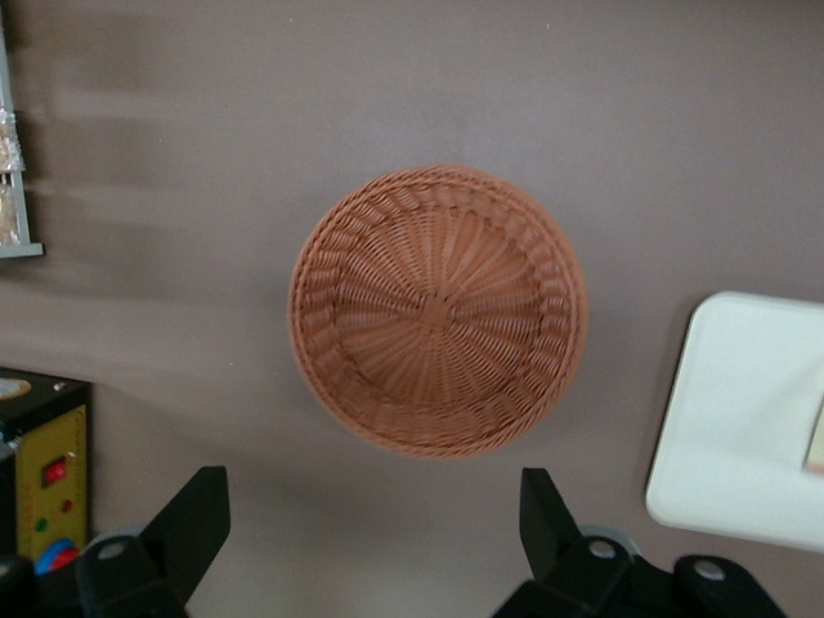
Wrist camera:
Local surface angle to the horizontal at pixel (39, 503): 88 degrees
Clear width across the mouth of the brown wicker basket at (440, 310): 27.5 centimetres
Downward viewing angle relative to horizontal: 78 degrees
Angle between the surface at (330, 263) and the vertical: 34 degrees
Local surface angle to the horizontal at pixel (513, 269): 6 degrees
